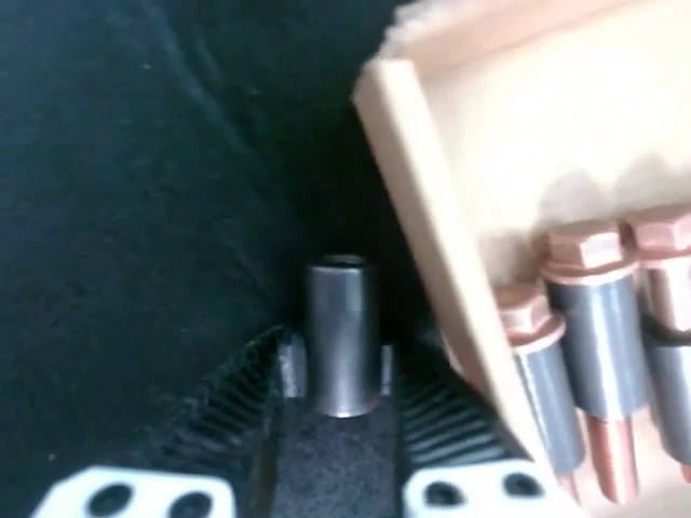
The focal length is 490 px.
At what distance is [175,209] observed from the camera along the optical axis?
0.397 ft

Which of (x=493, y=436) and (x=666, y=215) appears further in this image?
(x=666, y=215)

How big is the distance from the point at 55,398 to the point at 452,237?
11.2cm

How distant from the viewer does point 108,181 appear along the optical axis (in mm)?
118

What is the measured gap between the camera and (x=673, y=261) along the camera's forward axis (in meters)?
0.120

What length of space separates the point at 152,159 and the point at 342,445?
0.301 ft

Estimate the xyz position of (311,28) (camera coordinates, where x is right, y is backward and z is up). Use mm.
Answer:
(-11, -115, 54)

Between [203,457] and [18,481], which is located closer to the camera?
[203,457]

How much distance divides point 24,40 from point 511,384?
13.1 cm

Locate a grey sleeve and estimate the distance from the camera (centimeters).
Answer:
[340, 335], 11.1 centimeters

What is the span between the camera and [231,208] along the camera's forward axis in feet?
0.401

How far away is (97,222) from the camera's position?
4.71 inches

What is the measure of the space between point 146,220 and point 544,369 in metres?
0.104

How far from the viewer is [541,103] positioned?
12.1cm

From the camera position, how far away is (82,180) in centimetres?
11.7

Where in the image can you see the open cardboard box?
[432,239]

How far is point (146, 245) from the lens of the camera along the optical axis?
12.2 cm

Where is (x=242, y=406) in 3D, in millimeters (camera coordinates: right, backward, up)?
(-22, -95, -29)
